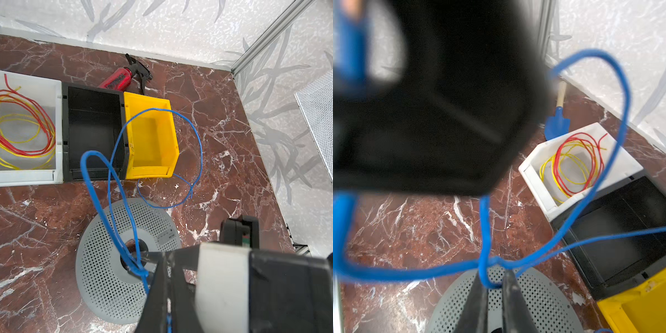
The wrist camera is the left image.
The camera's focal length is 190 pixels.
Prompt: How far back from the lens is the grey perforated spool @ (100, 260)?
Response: Around 32.4 cm.

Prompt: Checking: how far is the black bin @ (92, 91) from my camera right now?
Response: The camera is 39.7 cm from the black bin @ (92, 91).

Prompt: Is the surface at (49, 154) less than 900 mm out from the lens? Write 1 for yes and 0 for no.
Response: 1

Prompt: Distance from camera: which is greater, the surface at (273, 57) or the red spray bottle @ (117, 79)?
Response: The farther one is the surface at (273, 57).

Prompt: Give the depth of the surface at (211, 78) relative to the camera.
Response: Depth: 71.4 cm.

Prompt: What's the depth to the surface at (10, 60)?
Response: 41.3 cm or so.

